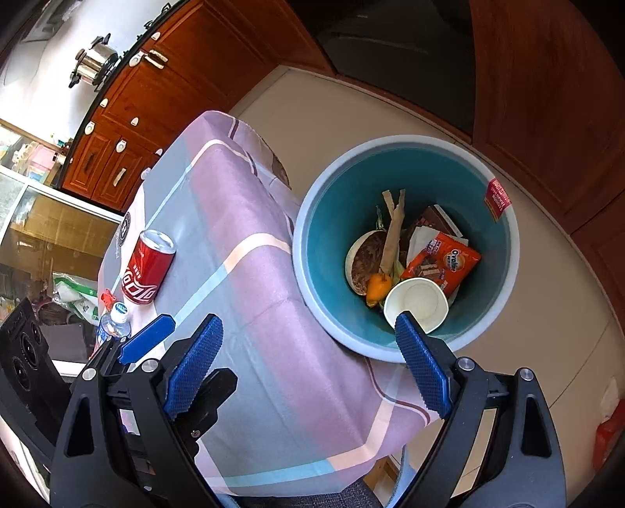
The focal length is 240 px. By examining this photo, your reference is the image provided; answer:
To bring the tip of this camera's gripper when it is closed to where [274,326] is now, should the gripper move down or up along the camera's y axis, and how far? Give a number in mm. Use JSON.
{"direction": "down", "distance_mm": 25}

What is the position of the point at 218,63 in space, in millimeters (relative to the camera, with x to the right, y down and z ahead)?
(-451, -936, 863)

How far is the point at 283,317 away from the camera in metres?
0.188

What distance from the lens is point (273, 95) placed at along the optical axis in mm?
1089

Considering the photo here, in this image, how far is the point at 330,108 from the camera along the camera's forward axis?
87.3cm

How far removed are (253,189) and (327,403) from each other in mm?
248

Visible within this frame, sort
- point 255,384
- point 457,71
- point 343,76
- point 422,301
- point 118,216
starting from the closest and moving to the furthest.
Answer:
point 255,384 < point 422,301 < point 457,71 < point 343,76 < point 118,216

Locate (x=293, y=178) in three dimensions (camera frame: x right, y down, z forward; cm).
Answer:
(-5.8, -27.2, 86.9)

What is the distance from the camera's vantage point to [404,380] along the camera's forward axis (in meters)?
0.282

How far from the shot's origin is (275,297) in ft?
0.643

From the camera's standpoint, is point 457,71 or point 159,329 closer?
point 159,329

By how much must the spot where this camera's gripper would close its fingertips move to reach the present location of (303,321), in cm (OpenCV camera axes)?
(-0.5, 1.9, 6.0)

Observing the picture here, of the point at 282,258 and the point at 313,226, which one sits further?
the point at 313,226

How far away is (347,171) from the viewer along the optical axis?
26.5 centimetres

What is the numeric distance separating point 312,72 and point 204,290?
1.196m

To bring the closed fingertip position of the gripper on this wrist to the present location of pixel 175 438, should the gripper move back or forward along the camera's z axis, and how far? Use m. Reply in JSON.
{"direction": "back", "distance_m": 0.088}

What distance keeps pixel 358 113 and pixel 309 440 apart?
0.962 m

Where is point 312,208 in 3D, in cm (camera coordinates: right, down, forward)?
(0.4, -4.8, 26.6)

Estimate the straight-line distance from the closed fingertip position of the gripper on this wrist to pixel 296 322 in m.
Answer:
0.060

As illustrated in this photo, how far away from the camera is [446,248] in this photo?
10.72 inches

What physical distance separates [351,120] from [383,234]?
65.6cm

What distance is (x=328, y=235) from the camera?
1.005 feet

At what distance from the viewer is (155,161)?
1.049 meters

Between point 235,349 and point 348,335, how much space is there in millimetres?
105

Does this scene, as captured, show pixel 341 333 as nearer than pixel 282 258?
Yes

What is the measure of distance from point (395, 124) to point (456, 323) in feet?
2.419

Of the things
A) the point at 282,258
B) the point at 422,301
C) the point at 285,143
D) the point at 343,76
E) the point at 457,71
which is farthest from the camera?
the point at 285,143
